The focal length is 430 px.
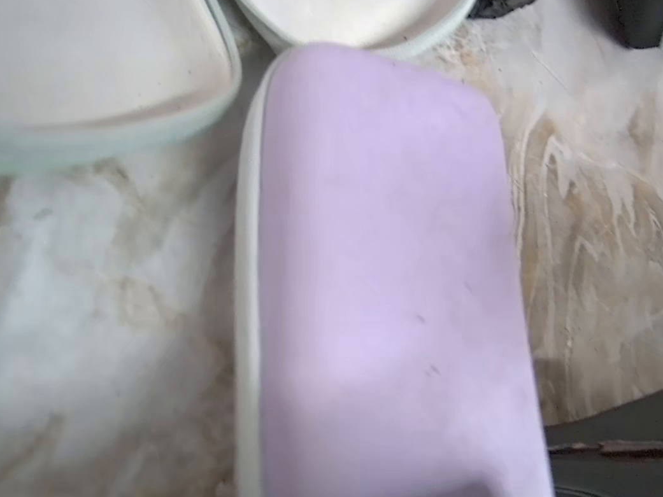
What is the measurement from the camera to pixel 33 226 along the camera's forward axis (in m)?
0.108

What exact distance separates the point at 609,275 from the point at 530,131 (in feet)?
0.261

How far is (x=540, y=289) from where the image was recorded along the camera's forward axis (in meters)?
0.184

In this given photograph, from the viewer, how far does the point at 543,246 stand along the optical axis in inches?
7.51

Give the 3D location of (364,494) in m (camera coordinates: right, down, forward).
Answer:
(0.007, 0.047, 0.083)

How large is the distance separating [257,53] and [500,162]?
85mm

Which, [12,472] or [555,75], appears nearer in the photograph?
[12,472]

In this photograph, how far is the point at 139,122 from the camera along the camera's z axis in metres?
0.112

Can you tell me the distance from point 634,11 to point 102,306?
29.1cm

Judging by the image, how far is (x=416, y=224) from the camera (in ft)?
0.353

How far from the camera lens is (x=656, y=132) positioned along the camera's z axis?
264 mm

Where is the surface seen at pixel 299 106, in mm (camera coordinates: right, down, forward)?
(-7, -31, 105)

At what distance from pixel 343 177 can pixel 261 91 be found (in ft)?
0.098

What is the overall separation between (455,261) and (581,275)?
12.5cm

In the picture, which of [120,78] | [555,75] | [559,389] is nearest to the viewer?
[120,78]

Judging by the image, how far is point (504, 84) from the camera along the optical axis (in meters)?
0.204

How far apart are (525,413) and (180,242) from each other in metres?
0.102

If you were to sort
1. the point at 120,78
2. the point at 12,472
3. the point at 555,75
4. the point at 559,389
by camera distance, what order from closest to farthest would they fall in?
1. the point at 12,472
2. the point at 120,78
3. the point at 559,389
4. the point at 555,75

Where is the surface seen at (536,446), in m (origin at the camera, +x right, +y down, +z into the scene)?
(0.052, 0.047, 0.103)

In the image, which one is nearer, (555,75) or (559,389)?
(559,389)

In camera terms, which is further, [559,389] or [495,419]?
[559,389]

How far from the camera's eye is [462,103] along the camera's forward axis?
0.128m

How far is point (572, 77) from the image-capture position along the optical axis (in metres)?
0.232
